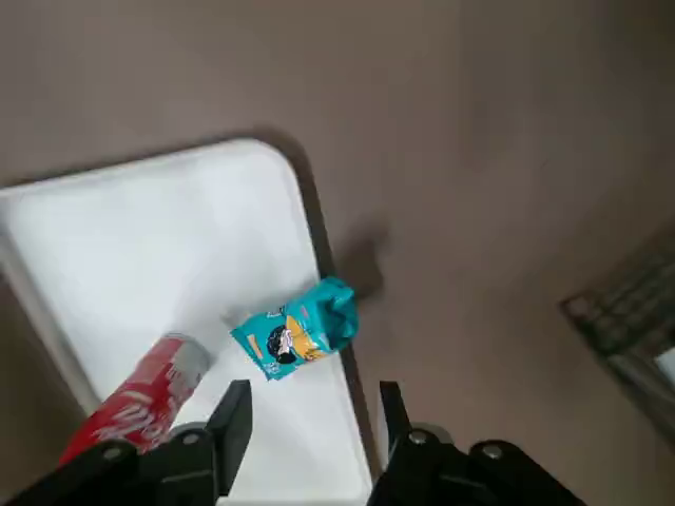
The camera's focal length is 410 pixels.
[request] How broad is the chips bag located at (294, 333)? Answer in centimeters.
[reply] approximately 4.6 centimeters
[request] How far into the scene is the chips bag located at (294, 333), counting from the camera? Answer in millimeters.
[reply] approximately 291 millimeters
